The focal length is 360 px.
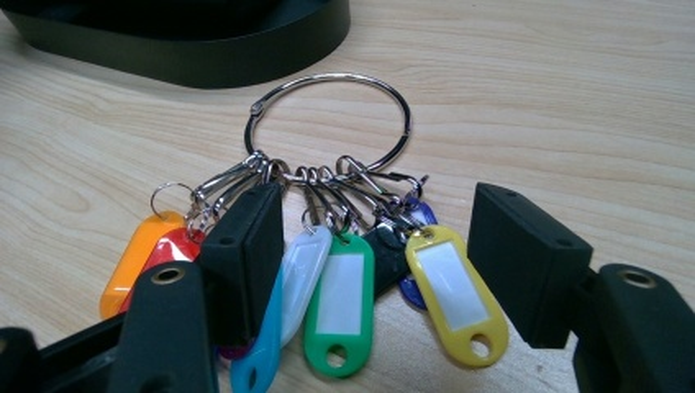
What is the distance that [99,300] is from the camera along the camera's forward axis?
13.2 centimetres

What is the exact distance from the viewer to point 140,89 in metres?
0.225

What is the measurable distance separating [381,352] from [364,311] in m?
0.014

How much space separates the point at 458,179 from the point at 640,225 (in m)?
0.069

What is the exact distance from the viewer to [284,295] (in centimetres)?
11.3

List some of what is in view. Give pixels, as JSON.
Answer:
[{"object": "ring", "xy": [328, 123]}]

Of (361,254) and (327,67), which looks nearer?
(361,254)

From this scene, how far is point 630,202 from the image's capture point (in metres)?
0.143

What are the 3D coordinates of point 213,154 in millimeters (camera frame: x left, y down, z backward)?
(67, -21, -179)

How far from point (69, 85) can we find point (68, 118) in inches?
1.62

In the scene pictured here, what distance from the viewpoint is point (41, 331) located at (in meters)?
0.126

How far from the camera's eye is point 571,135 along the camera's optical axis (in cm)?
16.9

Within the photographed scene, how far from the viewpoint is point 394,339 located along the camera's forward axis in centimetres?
11.5

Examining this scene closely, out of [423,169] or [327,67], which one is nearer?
[423,169]

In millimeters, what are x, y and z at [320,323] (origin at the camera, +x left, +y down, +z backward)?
(8, 41, -113)

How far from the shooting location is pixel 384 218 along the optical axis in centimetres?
13.3

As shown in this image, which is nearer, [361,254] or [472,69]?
[361,254]

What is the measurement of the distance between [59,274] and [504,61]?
0.248m
